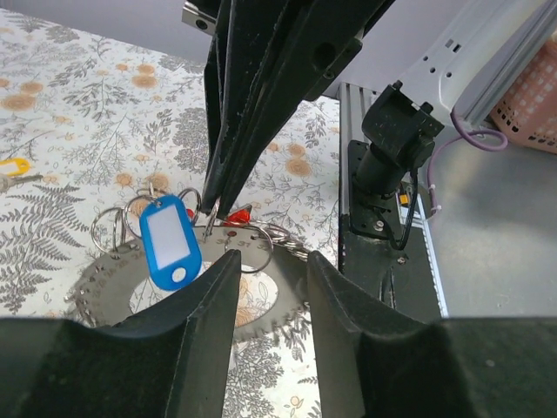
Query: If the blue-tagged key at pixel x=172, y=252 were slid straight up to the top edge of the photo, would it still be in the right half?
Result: no
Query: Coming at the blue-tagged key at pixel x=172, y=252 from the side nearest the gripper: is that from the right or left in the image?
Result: right
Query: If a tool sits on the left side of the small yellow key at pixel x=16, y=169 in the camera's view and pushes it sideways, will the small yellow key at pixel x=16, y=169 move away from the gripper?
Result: no
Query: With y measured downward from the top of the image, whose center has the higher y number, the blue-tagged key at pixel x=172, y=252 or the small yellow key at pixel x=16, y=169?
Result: the blue-tagged key
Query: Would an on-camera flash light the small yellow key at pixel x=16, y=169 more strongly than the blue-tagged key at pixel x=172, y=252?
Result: no
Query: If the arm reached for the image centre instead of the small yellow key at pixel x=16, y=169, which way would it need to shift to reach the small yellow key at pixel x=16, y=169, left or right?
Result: left
